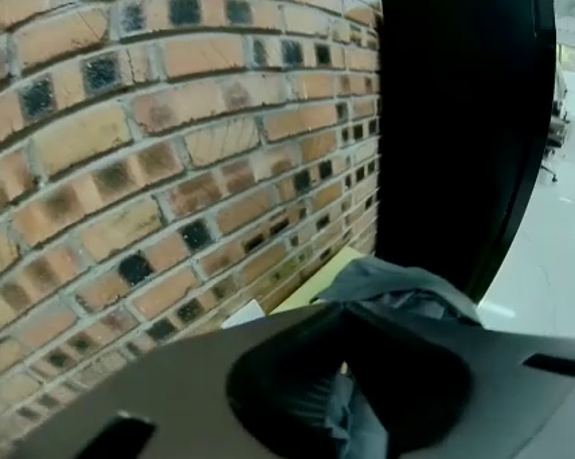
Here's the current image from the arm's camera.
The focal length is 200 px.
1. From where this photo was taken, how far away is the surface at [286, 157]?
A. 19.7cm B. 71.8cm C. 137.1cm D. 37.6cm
D. 37.6cm
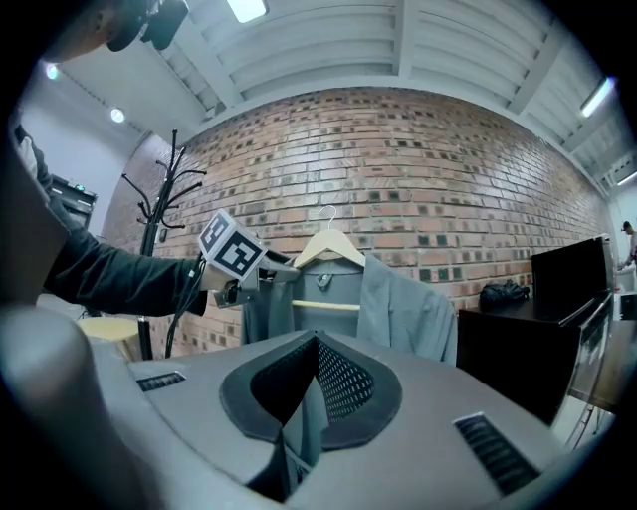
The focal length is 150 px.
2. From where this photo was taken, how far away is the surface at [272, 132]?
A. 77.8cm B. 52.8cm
A. 77.8cm
